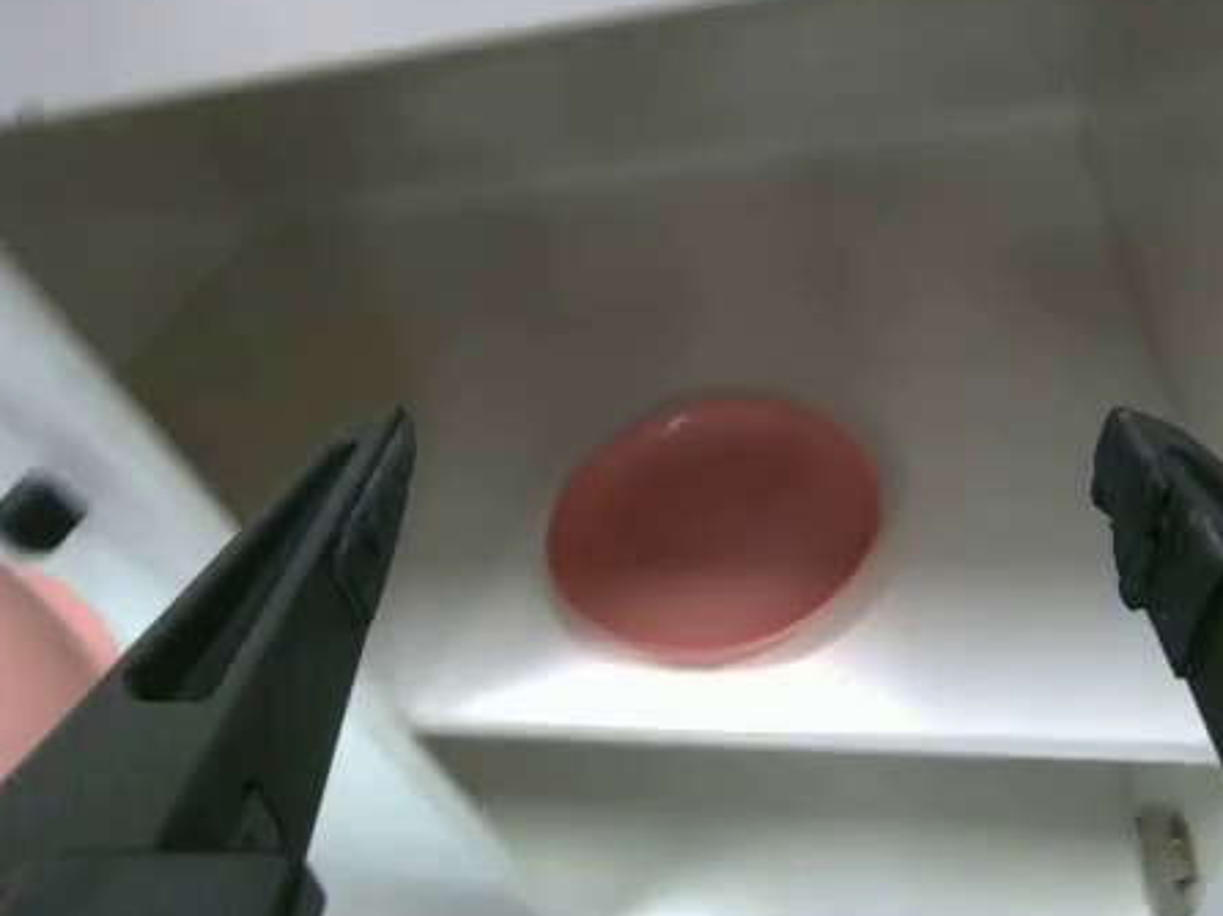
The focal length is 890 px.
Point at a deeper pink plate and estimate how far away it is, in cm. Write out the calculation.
Location: (717, 511)
Edge pixels: (599, 626), (832, 422)
Size in the image = sqrt((832 - 599)^2 + (626 - 422)^2) = 310 px
Physical size ≈ 15.1 cm
Distance = focal length * physical size / size in the image = 890 * 15.1 / 310 = 43.4 cm
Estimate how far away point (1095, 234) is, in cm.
53.0
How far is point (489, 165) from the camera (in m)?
0.674
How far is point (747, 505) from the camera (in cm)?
43.8
